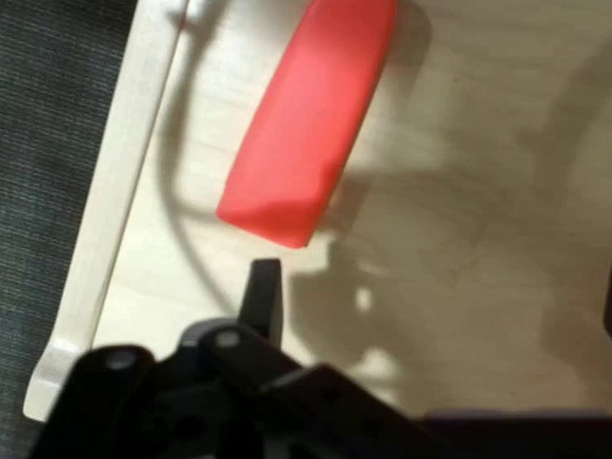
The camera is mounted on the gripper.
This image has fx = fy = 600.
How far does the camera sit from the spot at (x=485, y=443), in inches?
~3.5 inches.

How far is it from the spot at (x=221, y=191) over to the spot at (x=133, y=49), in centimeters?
~7.0 centimeters.

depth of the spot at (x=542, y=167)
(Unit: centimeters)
~26.3 centimeters.

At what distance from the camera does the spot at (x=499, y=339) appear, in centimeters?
~29.1 centimeters.

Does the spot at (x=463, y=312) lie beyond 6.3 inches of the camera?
Yes.

